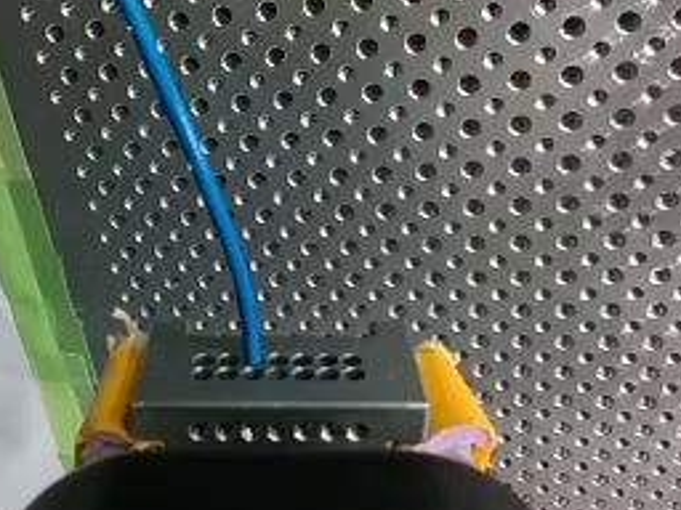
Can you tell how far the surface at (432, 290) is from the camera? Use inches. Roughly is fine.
16 inches
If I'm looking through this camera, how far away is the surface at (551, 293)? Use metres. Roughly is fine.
0.40 metres
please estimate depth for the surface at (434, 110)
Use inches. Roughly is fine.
14 inches
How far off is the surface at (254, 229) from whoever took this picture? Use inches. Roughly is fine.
16 inches
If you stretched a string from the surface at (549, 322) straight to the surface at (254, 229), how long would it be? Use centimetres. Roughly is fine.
16 centimetres
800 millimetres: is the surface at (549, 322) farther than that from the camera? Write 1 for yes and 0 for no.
0
